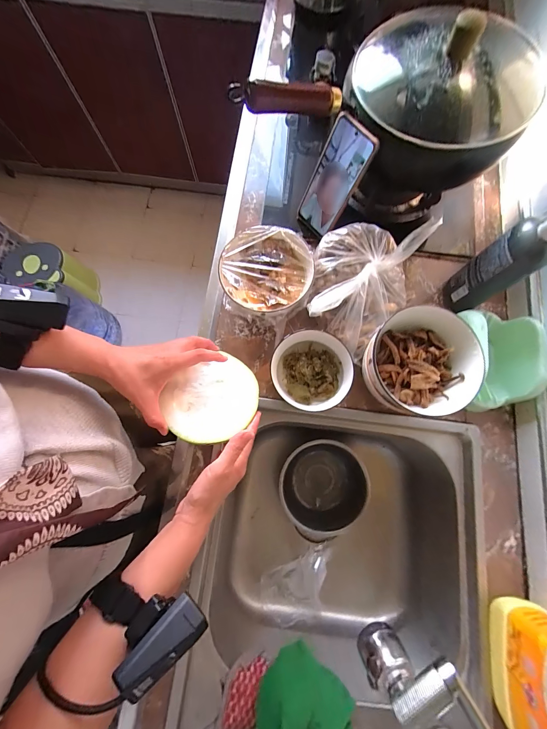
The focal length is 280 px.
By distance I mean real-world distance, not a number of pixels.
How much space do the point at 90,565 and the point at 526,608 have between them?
1.813ft

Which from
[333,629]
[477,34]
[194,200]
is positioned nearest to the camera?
[477,34]

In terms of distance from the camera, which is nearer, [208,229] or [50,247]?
[50,247]

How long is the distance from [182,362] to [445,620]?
0.613 m

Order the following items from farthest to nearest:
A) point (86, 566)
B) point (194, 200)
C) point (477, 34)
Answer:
point (194, 200) → point (477, 34) → point (86, 566)

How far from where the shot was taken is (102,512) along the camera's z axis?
246 mm

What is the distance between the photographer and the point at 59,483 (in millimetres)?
237

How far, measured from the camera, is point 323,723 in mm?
352

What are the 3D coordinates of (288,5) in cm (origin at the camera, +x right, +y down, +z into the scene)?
(4.0, -96.9, 76.0)

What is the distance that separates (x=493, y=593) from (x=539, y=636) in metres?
0.080

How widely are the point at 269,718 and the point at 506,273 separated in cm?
67.1

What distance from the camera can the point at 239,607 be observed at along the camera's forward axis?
53.0 cm

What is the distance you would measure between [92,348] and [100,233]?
56.78 inches

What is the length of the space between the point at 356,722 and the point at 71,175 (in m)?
2.123

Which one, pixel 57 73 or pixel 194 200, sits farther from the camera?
pixel 194 200

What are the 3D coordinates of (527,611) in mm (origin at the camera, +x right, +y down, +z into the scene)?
(330, 321, 366)

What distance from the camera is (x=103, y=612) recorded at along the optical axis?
252mm

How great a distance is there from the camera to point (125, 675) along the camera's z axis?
0.217 metres

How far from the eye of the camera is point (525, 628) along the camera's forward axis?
1.139 feet

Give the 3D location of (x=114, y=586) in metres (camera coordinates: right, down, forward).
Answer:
(-0.150, 0.211, 0.267)

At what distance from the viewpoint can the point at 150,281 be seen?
1.507 meters

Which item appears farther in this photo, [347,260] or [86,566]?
[347,260]

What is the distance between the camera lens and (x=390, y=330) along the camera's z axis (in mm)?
419
